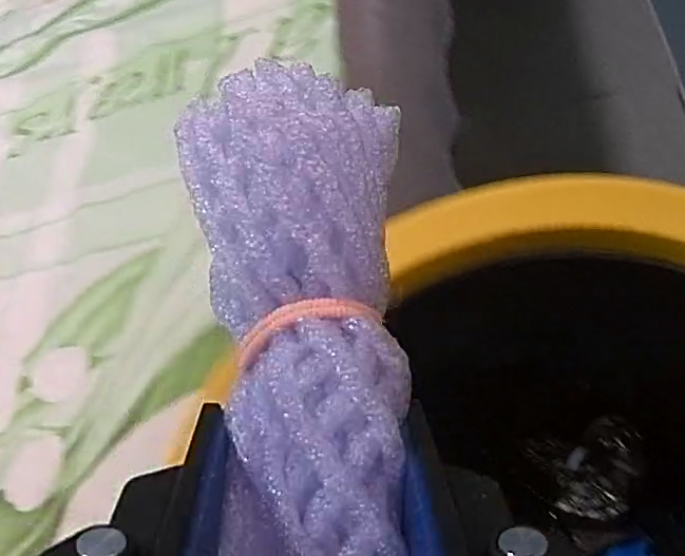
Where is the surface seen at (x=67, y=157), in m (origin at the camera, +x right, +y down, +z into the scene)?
(-0.233, -0.101, 0.509)

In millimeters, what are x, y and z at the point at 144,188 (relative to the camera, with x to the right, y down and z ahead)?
(-139, -63, 438)

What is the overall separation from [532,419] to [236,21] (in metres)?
0.387

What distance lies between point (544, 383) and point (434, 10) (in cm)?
46.7

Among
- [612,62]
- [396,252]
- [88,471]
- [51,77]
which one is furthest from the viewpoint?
[612,62]

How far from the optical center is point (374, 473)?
102mm

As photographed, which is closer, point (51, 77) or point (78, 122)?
point (78, 122)

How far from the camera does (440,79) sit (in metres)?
0.597

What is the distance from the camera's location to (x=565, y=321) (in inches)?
10.14

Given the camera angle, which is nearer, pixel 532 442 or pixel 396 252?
pixel 396 252

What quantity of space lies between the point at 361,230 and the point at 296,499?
0.159 feet

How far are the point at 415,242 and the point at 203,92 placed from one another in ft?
0.945

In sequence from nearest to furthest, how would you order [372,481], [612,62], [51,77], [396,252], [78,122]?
[372,481], [396,252], [78,122], [51,77], [612,62]

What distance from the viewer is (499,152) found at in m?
0.943

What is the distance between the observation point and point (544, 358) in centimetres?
27.8

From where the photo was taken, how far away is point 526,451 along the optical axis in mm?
349

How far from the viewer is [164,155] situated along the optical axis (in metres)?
0.448

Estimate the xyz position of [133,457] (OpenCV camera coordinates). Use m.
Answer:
(-0.109, 0.095, 0.321)

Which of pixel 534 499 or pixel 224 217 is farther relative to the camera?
pixel 534 499

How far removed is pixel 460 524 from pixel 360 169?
64 millimetres

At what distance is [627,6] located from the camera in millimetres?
999

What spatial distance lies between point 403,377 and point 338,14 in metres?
0.416

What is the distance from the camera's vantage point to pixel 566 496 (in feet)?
1.073
